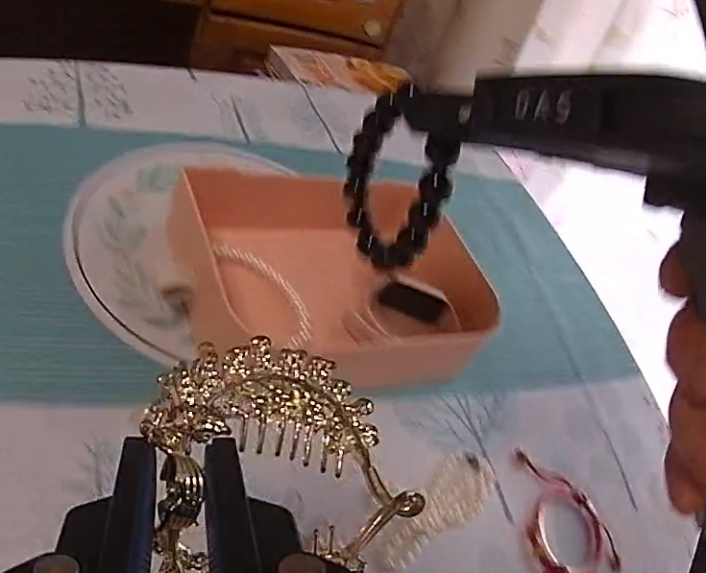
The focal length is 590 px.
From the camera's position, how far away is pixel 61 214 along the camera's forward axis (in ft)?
1.054

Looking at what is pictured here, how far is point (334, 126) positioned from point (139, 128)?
6.99 inches

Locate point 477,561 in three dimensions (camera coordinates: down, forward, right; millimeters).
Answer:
(140, 283, 73)

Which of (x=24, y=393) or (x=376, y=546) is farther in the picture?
(x=376, y=546)

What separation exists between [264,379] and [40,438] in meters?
0.153

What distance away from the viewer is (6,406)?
23.1 centimetres

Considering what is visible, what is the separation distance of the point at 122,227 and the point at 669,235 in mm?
532

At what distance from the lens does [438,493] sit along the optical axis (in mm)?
301

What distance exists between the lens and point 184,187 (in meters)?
0.310

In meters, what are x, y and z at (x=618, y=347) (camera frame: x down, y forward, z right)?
(0.049, 0.467, 0.230)

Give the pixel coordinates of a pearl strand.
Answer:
(293, 298)

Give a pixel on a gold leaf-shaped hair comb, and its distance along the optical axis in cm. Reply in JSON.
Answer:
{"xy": [275, 406], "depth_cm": 13.9}

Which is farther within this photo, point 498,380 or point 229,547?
point 498,380

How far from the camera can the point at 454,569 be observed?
0.274 metres

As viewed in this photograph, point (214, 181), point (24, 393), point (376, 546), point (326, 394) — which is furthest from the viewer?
point (214, 181)

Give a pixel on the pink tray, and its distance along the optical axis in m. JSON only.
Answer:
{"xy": [428, 353], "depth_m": 0.315}

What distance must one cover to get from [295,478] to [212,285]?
10.1 cm

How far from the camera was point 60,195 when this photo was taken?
1.086 feet

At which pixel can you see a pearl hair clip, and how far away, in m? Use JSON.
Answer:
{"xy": [438, 516], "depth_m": 0.291}

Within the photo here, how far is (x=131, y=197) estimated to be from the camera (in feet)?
1.164

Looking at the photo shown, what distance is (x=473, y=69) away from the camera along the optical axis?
3.031 ft
